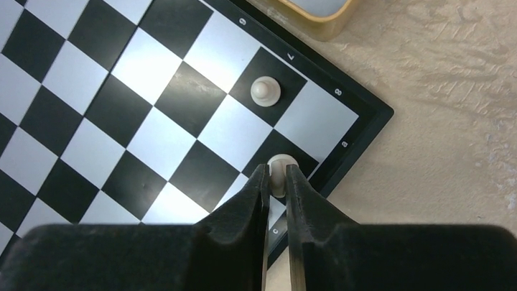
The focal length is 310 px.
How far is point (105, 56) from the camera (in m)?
0.178
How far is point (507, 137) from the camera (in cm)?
17.2
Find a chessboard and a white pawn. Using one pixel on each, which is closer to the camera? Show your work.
Chessboard: at (123, 133), depth ≈ 18.2 cm
White pawn: at (265, 90), depth ≈ 15.9 cm
Compare the depths: 15.9 < 18.2
Closer to the camera: white pawn
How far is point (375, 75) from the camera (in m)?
0.176
